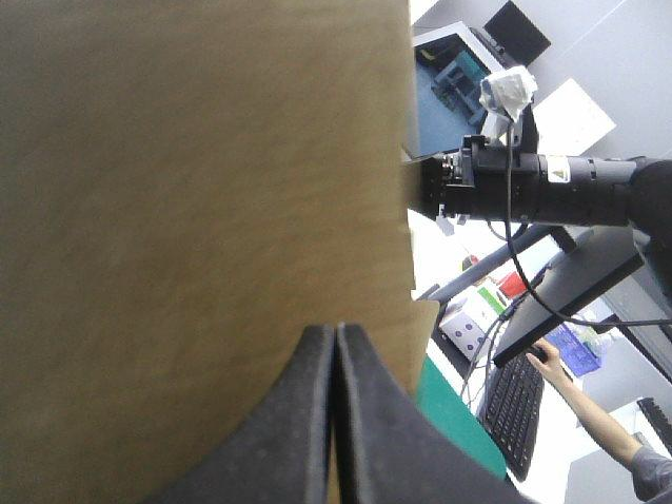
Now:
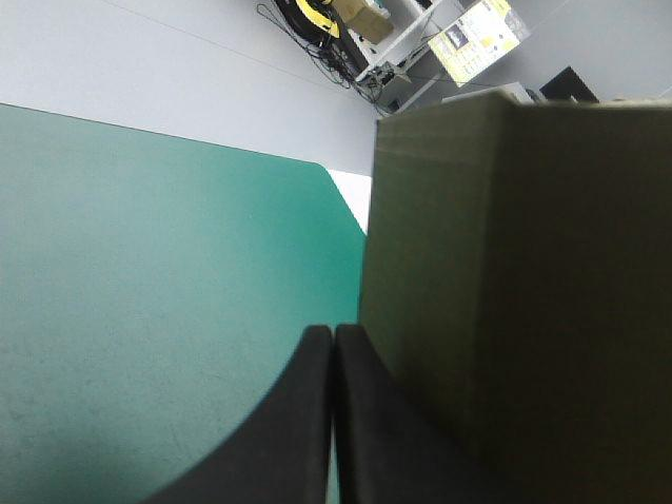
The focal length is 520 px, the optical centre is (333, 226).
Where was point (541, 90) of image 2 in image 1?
[486, 26]
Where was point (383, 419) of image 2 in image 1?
on the gripper
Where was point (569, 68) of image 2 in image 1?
[510, 1]
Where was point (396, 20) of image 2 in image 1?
out of view
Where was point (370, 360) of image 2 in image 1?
on the gripper
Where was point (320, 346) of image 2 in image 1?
on the gripper
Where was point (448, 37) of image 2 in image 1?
out of view
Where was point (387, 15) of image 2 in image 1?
out of view
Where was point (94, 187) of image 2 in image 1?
out of view
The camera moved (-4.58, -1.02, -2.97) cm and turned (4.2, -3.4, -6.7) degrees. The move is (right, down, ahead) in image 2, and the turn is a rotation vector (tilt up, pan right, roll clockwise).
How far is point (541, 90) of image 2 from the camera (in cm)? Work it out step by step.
Match in image 1: (486, 26)
Lens distortion: small
With the camera's turn undone = (486, 26) rotated by (-4.2, 3.4, 6.7) degrees = (536, 86)
Disparity in x = 536 - 541 = -5 px, too small to triangulate
Depth ≈ 347.3 cm
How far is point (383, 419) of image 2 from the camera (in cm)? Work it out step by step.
Match in image 1: it moves with the camera, so can't triangulate
Depth ≈ 7.9 cm
